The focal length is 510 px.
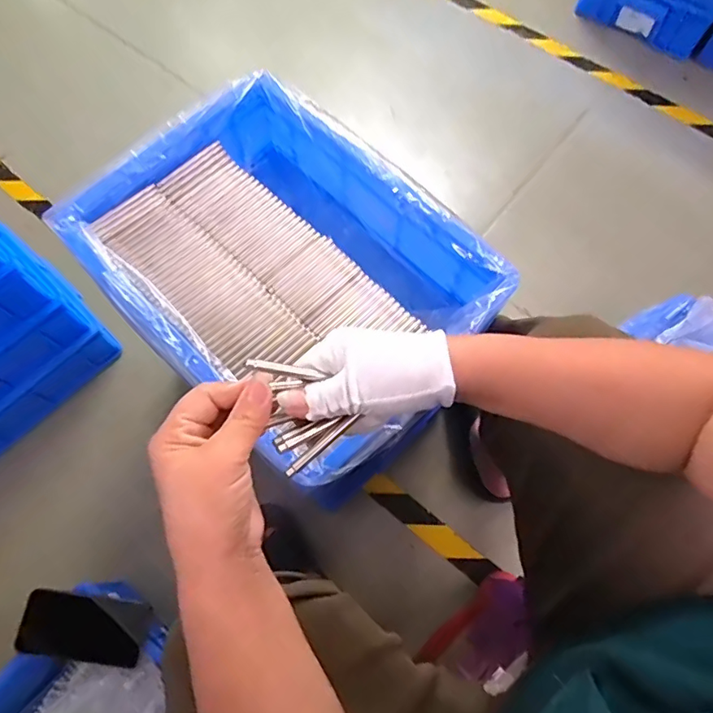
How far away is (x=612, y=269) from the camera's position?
42.33 inches

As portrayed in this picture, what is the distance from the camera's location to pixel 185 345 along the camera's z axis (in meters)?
0.48

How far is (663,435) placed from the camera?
0.35m

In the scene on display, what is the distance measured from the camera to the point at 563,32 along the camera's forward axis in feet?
4.11

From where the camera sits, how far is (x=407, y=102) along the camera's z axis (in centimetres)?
107.3

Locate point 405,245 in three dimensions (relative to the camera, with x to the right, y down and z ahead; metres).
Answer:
(0.060, -0.136, 0.621)

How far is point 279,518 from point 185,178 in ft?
1.65

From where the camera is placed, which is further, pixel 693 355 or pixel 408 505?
pixel 408 505

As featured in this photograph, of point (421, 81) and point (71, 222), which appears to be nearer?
point (71, 222)

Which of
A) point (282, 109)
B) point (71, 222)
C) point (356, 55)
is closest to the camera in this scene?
point (71, 222)

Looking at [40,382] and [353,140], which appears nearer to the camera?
[353,140]

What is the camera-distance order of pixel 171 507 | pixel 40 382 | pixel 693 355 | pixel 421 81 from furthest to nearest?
1. pixel 421 81
2. pixel 40 382
3. pixel 693 355
4. pixel 171 507

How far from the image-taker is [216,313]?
20.93 inches

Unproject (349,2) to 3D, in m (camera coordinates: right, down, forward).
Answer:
(-0.017, -0.842, 1.213)

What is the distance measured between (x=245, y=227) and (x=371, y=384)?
1.133ft

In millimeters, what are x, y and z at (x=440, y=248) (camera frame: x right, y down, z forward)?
(93, -120, 563)

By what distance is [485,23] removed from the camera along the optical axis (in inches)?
45.31

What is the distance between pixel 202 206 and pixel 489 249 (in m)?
0.33

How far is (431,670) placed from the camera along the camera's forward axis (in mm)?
445

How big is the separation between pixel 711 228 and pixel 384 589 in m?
0.96

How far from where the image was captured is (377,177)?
56.3 cm

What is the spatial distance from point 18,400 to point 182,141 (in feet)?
1.68

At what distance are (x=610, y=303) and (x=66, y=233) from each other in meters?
1.02
